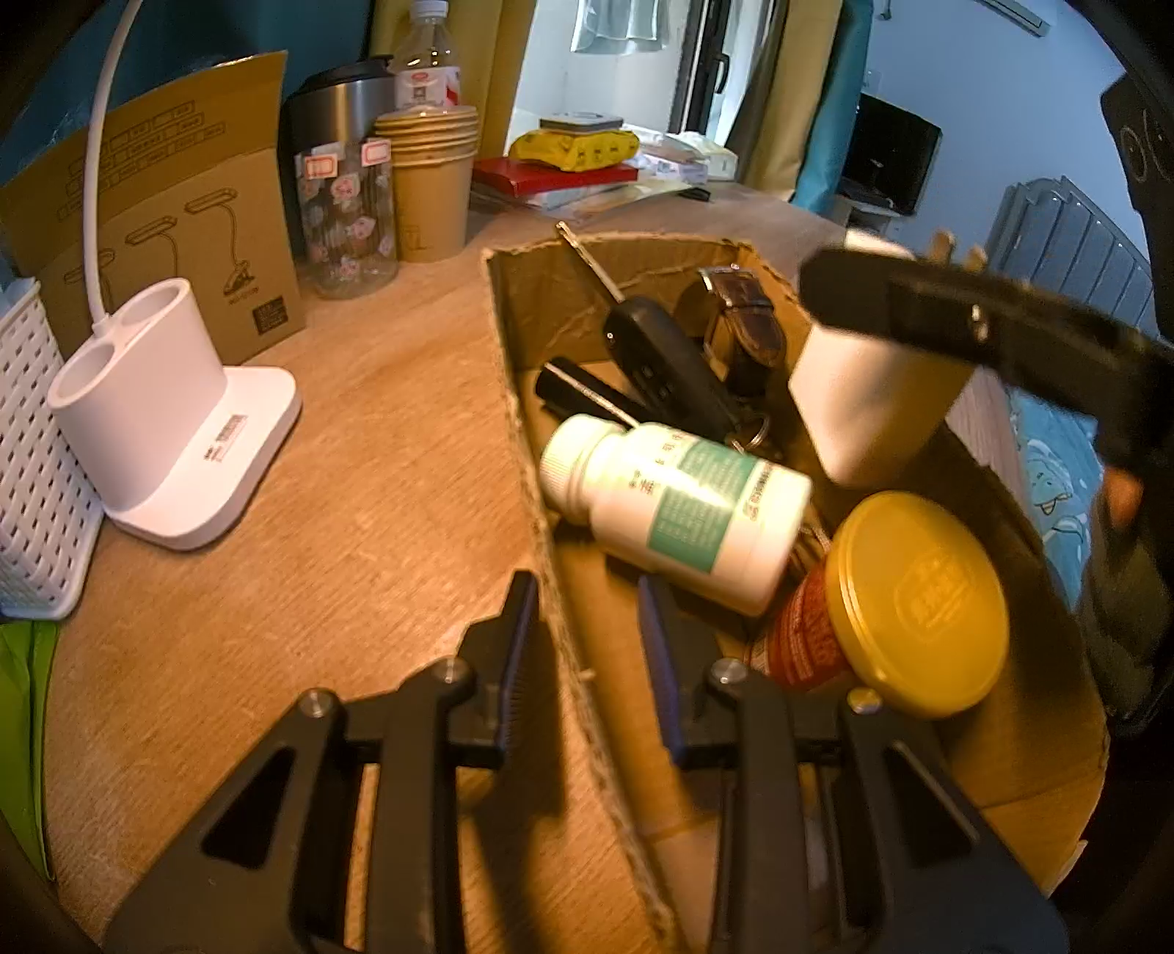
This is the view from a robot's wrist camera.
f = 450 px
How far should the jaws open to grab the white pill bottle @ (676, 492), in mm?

41 millimeters

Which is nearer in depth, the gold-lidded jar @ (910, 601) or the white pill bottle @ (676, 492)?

the gold-lidded jar

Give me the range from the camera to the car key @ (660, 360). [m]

0.154 meters

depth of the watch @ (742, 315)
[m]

0.147 meters

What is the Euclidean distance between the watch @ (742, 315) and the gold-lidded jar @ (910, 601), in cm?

11.2 centimeters

